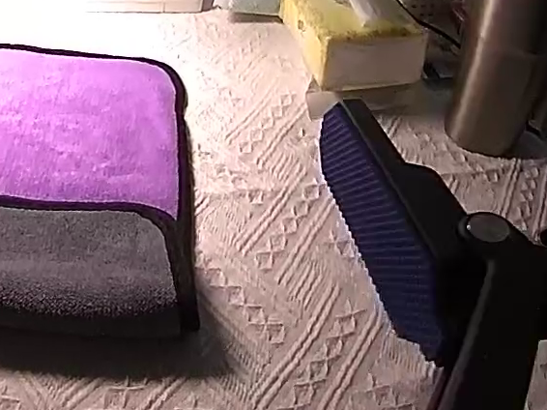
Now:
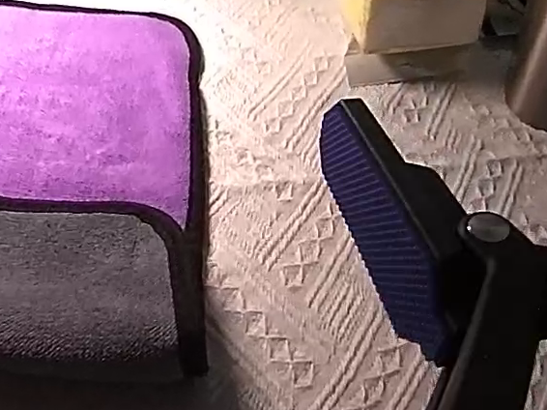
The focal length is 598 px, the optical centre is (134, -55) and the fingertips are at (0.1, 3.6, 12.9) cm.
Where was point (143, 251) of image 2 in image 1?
[144, 238]
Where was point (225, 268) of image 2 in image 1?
[210, 254]
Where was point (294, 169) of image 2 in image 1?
[263, 181]
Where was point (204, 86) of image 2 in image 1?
[188, 117]
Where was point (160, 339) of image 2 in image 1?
[163, 298]
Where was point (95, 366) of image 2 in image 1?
[111, 322]
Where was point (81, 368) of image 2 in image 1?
[100, 325]
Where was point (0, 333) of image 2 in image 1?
[34, 296]
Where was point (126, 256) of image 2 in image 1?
[130, 242]
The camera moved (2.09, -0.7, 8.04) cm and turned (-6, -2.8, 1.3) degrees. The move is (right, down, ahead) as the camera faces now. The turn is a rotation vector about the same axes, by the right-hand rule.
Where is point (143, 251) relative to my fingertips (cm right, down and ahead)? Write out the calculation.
Match in image 1: (144, 238)
Lens distortion: noticeable, but triangulation still works here
Without the rotation = (144, 238) rotated by (6, 2.8, -1.3) degrees = (178, 164)
Disparity in y = 164 − 251 = -87 px
Pixels from centre = 164 − (-55) = 219 px
Depth = (focal length × move down − pixels from centre × move ahead) ÷ disparity = (598 × (-0.7) − 219 × 8.04) ÷ (-87) = (-418.6 − 1760.76) ÷ (-87) = -2179.36 ÷ (-87) = 25.1 cm
Right of the camera ≈ 0.4 cm
Down from the camera ≈ 14.2 cm
Offset = (right, down, depth) − fingertips = (0.4, 14.2, 25.1) − (0.1, 3.6, 12.9) = (0.3, 10.6, 12.2) cm
Between the fingers? no
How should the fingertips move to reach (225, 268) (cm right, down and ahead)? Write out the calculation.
Match in image 1: (210, 254)
Lens distortion: noticeable, but triangulation still works here
Without the rotation = (210, 254) rotated by (6, 2.8, -1.3) degrees = (242, 178)
Disparity in y = 178 − 268 = -90 px
Pixels from centre = 178 − (-55) = 233 px
Depth = (focal length × move down − pixels from centre × move ahead) ÷ disparity = (598 × (-0.7) − 233 × 8.04) ÷ (-90) = (-418.6 − 1873.32) ÷ (-90) = -2291.92 ÷ (-90) = 25.5 cm
Right of the camera ≈ 4.4 cm
Down from the camera ≈ 15.6 cm
Offset = (right, down, depth) − fingertips = (4.4, 15.6, 25.5) − (0.1, 3.6, 12.9) = (4.3, 12.0, 12.6) cm
Between the fingers? no
